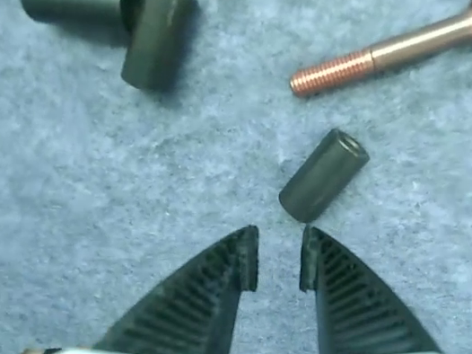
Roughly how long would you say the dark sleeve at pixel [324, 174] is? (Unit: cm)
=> about 3.8 centimeters
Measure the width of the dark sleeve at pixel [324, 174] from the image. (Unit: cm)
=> about 1.7 centimeters
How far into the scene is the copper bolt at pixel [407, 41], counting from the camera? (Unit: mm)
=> about 134 millimeters
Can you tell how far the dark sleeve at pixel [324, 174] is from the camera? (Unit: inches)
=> about 5.7 inches
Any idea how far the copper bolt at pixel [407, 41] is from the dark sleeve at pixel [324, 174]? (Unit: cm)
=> about 5.3 centimeters
